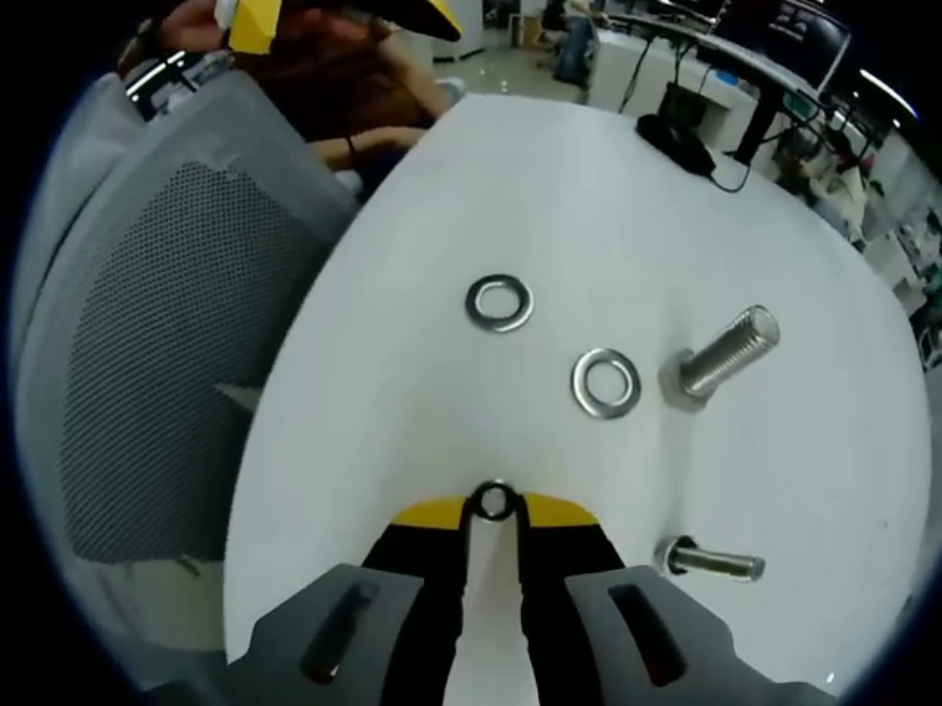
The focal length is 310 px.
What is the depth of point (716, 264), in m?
0.18
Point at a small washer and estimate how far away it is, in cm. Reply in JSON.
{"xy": [502, 324], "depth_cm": 15.8}
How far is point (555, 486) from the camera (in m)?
0.13
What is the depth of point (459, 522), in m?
0.09
